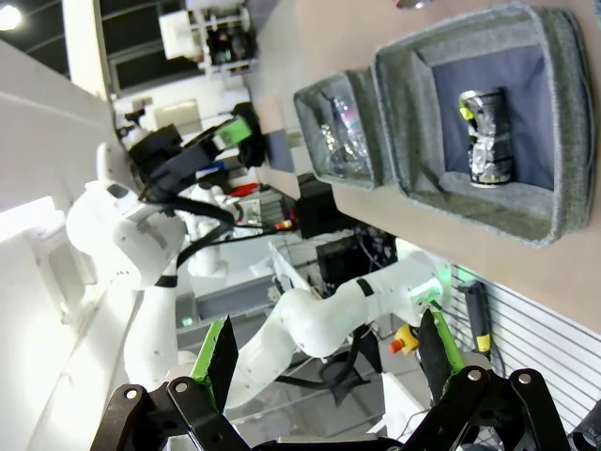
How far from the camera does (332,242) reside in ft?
9.544

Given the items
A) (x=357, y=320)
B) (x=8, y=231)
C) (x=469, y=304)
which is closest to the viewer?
(x=469, y=304)

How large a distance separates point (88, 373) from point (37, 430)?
2.530 feet

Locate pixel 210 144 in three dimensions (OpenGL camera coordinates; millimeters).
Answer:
(-102, 104, -385)

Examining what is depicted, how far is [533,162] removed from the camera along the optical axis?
31.5 cm

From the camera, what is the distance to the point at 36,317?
5.588 feet

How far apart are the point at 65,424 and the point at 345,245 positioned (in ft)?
8.314

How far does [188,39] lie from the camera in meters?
3.257

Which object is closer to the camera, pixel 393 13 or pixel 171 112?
pixel 393 13

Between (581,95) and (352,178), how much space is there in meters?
0.530

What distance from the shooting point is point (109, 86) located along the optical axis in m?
3.532

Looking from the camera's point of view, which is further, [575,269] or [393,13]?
[393,13]

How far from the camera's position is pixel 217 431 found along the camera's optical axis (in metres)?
0.074

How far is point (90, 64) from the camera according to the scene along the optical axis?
10.522 feet

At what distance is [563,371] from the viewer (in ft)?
1.522

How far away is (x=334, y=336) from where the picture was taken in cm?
73.0

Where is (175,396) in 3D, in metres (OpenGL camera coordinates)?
(-0.035, -0.046, -0.086)

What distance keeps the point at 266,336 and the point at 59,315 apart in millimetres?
2040

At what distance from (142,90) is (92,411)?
11.769ft

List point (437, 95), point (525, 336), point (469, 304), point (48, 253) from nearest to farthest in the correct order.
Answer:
point (437, 95) → point (525, 336) → point (469, 304) → point (48, 253)

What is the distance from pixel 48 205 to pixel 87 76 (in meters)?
2.094

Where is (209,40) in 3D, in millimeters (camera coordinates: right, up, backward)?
(-976, 2115, -3303)

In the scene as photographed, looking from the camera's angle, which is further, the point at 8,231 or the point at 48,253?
the point at 48,253
